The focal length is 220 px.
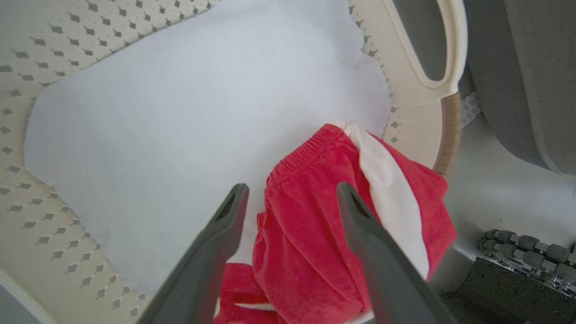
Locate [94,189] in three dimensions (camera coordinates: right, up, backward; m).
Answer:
(-0.158, -0.014, -0.173)

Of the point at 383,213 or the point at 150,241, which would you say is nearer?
the point at 383,213

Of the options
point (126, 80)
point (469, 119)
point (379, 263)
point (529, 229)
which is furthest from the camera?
point (529, 229)

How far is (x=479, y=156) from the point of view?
37.1 centimetres

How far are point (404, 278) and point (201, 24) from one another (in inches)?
9.30

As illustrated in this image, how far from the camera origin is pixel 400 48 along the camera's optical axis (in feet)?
0.524

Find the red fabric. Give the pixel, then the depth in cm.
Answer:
(311, 225), 12.9 cm

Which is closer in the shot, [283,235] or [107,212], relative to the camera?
[283,235]

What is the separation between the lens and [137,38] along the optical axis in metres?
0.178

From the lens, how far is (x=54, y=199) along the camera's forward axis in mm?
153

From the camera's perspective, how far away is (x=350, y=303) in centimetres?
12.1

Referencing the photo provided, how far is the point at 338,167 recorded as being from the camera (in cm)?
14.0

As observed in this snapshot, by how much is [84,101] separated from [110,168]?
0.185 feet

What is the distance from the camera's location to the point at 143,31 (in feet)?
0.578

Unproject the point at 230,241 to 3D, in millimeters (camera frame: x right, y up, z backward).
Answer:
(-22, -27, -83)

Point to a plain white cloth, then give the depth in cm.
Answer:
(180, 117), 19.5 cm

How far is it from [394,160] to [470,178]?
0.337 metres

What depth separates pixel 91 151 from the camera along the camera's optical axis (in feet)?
0.566

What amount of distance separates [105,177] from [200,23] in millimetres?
156
